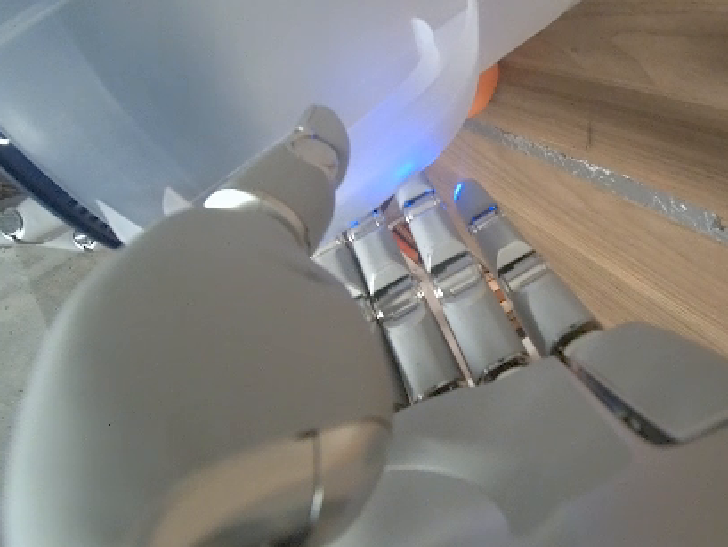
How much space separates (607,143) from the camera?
11.17 inches

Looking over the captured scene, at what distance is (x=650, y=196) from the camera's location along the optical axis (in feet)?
0.885

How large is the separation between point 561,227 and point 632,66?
0.181m

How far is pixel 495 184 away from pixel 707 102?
277 millimetres

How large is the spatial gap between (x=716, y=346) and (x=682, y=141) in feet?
0.538

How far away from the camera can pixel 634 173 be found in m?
0.274

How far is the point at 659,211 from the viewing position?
0.268 m

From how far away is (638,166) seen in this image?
268mm

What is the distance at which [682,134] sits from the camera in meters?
0.224

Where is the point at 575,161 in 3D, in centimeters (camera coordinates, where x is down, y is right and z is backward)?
(-9.1, 18.6, -32.6)

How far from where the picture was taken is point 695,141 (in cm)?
21.9

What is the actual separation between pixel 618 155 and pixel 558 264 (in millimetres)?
178

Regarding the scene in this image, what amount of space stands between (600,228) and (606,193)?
0.041 meters

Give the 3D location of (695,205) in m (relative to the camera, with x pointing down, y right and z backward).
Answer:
(-0.043, 0.226, -0.239)

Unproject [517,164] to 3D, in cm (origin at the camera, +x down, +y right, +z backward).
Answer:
(-10.8, 16.7, -41.4)

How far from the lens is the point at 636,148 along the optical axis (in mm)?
263

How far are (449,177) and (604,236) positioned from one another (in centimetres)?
29.4

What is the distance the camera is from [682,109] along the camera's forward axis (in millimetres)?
217
